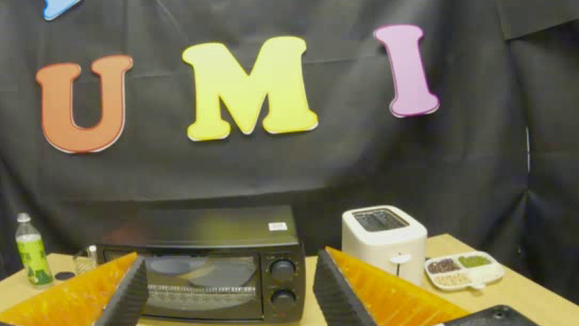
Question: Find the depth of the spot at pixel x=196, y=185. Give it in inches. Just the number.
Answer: 34.0

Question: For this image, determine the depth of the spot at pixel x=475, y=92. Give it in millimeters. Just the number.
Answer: 948

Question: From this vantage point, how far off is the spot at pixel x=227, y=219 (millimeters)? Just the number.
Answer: 612

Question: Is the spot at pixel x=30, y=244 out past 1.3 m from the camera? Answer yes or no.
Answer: no

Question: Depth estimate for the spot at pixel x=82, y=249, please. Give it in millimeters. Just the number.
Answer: 834

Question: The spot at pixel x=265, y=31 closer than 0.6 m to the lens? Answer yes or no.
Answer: no

